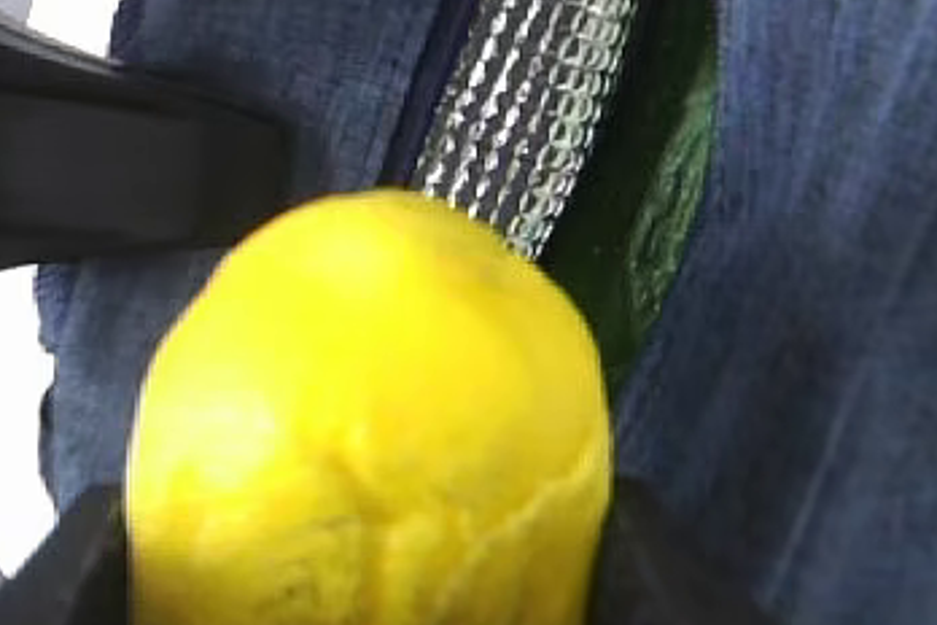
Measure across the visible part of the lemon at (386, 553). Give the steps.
Physical span ≈ 3.7 cm
Opposite edges: (128, 511), (587, 587)
Span in the image = √((587 − 128)² + (587 − 511)²) = 465 px
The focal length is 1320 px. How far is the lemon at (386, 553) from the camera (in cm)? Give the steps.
Depth = focal length × physical span / span in the image = 1320 × 3.7 / 465 = 10.5 cm
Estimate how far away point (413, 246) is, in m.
0.12
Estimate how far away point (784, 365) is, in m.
0.14
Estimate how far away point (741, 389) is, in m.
0.15
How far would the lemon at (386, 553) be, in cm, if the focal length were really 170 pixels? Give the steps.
Depth = focal length × physical span / span in the image = 170 × 3.7 / 465 = 1.4 cm
